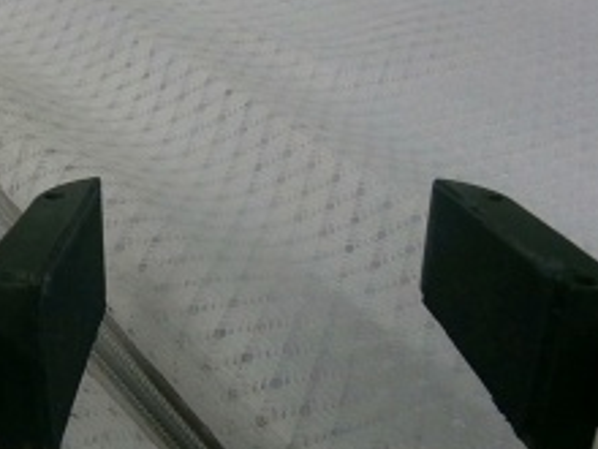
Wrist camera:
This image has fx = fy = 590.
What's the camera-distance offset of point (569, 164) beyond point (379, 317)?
Depth difference is 0.034 meters.
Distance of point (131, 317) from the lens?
Around 0.128 meters.
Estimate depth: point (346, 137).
0.168 meters from the camera.
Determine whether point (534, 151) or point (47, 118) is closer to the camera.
Looks like point (47, 118).
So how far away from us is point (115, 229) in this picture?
Point (115, 229) sits about 0.135 meters away.
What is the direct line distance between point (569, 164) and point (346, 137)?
My estimate is 0.062 meters.
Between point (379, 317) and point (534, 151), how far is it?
0.072 meters
